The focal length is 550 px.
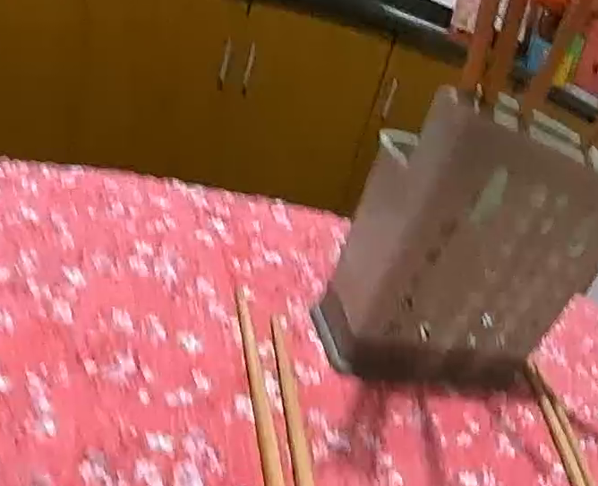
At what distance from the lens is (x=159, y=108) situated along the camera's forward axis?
134.4 cm

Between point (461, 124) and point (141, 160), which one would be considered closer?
point (461, 124)

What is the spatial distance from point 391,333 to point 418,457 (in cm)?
6.1

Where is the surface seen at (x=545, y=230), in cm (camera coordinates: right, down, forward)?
(12.1, -1.2, 25.0)

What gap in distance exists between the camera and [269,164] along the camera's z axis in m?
1.501

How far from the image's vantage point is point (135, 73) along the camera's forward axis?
1.277 meters

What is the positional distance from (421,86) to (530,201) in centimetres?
133.3

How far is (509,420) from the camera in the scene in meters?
0.292

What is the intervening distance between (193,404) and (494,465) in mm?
157

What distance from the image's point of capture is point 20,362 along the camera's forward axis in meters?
0.204

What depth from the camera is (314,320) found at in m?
0.299

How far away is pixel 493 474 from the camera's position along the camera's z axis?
248 mm

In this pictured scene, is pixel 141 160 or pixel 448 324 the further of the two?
pixel 141 160

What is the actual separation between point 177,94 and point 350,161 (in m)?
0.507

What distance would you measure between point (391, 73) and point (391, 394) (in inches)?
51.32

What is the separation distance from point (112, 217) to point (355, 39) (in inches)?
47.17

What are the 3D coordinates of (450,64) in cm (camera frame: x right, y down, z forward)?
(44.4, -51.0, 146.1)

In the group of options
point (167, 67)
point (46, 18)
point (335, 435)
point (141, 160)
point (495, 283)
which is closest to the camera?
point (335, 435)

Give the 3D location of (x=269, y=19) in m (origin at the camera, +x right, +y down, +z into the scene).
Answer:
(-0.043, -0.556, 1.293)

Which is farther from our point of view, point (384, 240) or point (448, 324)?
point (448, 324)

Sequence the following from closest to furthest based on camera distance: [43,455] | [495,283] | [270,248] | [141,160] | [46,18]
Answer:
[43,455] < [495,283] < [270,248] < [46,18] < [141,160]

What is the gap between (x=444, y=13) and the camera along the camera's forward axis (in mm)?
1941

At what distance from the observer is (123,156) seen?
54.38 inches
